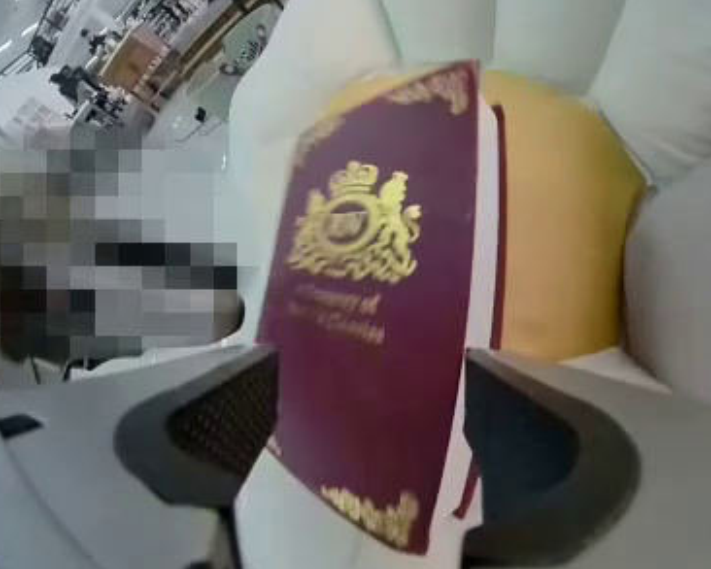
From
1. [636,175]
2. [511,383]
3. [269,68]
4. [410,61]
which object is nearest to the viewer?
[511,383]

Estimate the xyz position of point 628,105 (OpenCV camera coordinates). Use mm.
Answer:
(223, -130, 152)

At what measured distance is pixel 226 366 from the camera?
77 mm

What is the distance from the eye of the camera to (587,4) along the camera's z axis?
0.138m

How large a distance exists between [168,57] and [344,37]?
10.881 feet

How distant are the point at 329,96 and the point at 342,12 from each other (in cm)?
13.8

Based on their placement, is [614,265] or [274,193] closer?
[614,265]

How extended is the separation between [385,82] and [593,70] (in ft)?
0.823

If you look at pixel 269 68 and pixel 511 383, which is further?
pixel 269 68

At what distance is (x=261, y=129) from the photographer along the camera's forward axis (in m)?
0.402

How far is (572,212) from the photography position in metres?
0.187

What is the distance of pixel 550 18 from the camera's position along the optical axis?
0.573ft

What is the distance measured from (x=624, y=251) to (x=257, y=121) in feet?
1.602

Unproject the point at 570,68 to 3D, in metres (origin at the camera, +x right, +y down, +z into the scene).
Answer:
(0.210, -0.196, 0.190)

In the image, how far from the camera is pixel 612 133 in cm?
17.6

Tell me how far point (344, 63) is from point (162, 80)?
11.403 feet

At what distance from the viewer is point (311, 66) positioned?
35.0 cm

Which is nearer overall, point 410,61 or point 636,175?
point 636,175

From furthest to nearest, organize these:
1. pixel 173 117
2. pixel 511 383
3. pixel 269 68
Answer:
pixel 173 117, pixel 269 68, pixel 511 383

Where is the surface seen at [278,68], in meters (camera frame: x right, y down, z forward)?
(-0.128, -0.332, 0.375)

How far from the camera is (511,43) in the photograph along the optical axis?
22.7 centimetres

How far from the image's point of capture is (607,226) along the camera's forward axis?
173 mm

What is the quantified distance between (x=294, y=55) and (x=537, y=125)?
36.8 cm
